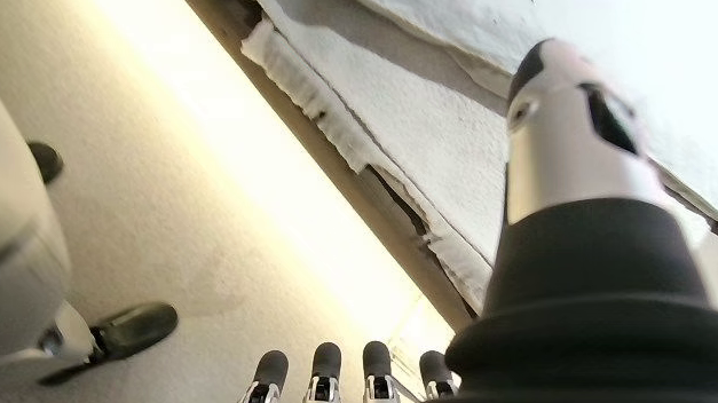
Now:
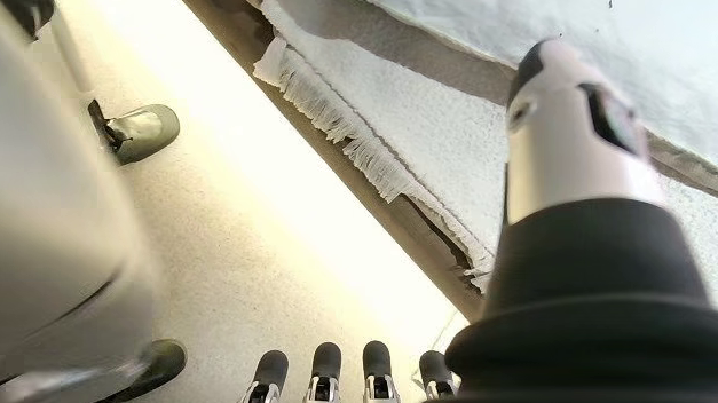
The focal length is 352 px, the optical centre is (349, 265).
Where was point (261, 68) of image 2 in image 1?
[249, 48]
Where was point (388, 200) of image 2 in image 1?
[356, 172]
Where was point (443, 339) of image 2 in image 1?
[408, 325]
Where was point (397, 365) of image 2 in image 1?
hidden
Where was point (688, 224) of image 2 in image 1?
hidden
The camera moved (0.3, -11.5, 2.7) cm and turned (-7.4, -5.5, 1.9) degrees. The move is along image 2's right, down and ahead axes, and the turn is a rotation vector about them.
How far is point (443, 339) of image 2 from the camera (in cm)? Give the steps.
Match in image 1: (408, 325)
Lens distortion: small
Corrected for the turn = (408, 325) rotated by (7.4, 5.5, -1.9) degrees = (444, 277)
Disparity in y = 277 - 339 = -62 px
Pixels from centre = 277 - 265 = 12 px
Depth = (focal length * move down - pixels from centre * move ahead) / disparity = (352 * (-11.5) - 12 * 2.7) / (-62) = (-4048 - 32.4) / (-62) = -4080.4 / (-62) = 65.8 cm
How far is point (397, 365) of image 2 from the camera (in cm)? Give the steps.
Match in image 1: hidden, so can't triangulate
Depth ~ 64.7 cm
